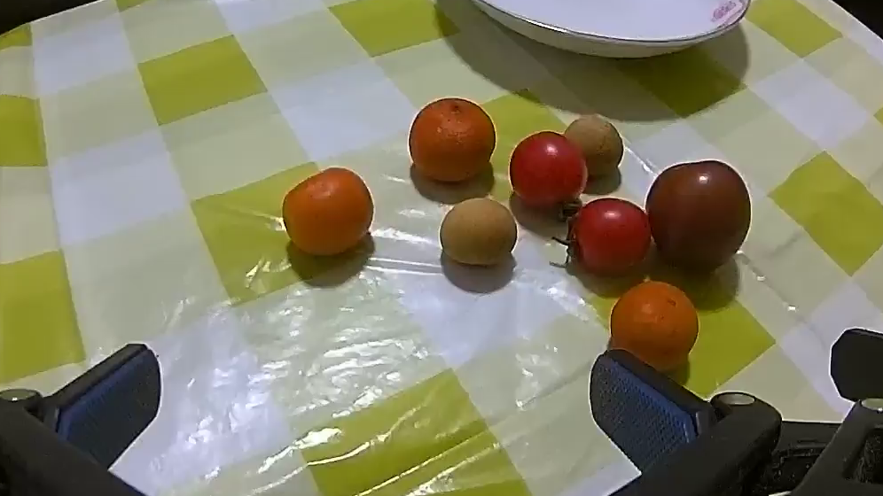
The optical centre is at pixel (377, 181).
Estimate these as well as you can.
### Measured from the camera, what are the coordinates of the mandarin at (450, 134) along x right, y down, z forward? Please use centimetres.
[3.0, -2.5, 25.4]

